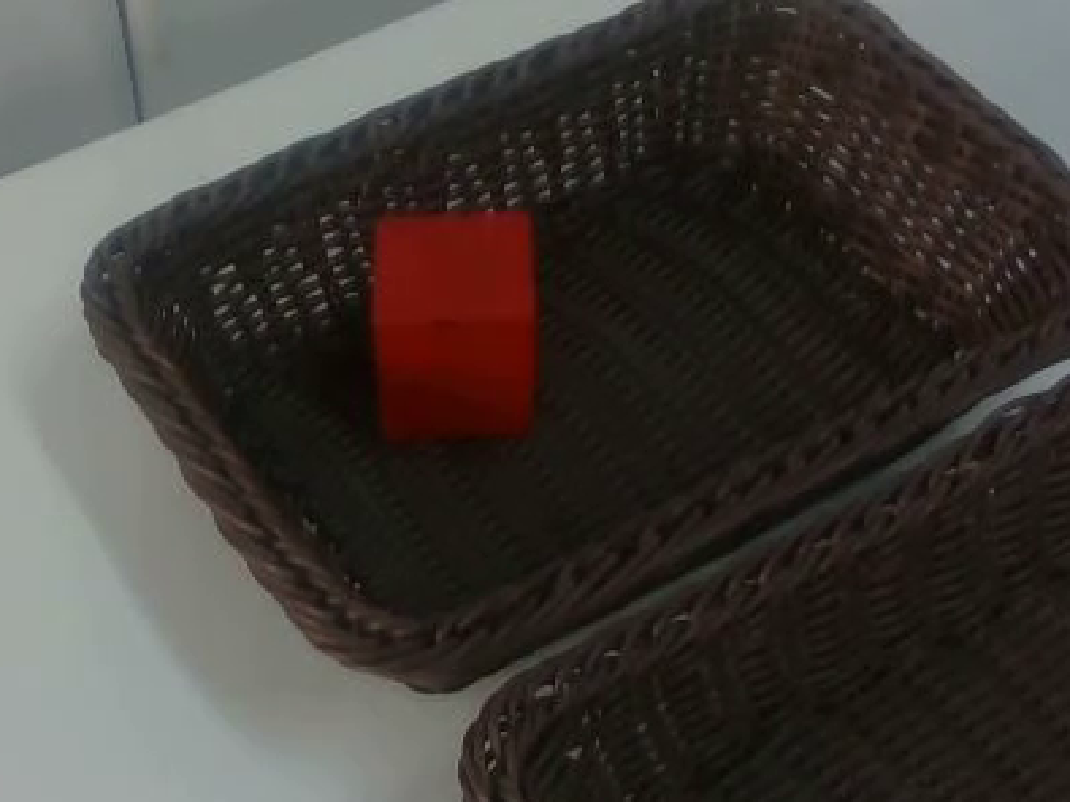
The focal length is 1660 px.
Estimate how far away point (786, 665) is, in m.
0.468
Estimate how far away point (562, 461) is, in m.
0.530
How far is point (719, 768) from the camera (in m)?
0.472
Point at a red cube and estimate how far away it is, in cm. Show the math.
Position in the image: (456, 275)
Edge pixels: (453, 215), (453, 437)
Apparent size = 437 − 215 = 222 px
Real size ≈ 6.8 cm
Distance from the camera = focal length × real size / apparent size = 1660 × 6.8 / 222 = 50.8 cm
